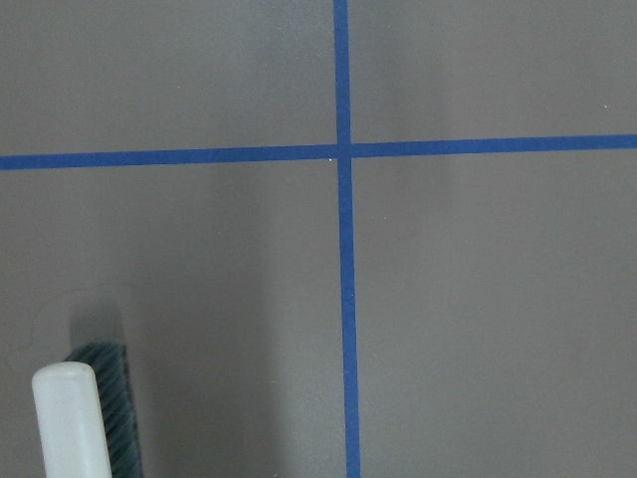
Find the distance between the spot at [396, 415] and the camera. Measure in mm. Say it as you would aloud.
Answer:
three hundred twenty-seven millimetres
Find the distance between the spot at [486, 96] and the camera. Measure in mm. Say it as you would aloud.
Answer:
three hundred twenty-three millimetres
camera to the spot at [225, 28] distance pls
Measure in mm. Say it as you would aloud.
Answer:
three hundred twenty-four millimetres
Under 610 millimetres from the camera, the spot at [62, 285]? (Y/N)
Answer:
Y
depth from camera for the spot at [202, 282]
Measure in mm. Say it as you would aloud.
Answer:
three hundred twenty-eight millimetres
How much distance separates the camera from the spot at [249, 358]? Measure in mm. Say it as you would aloud.
Answer:
three hundred twenty-eight millimetres
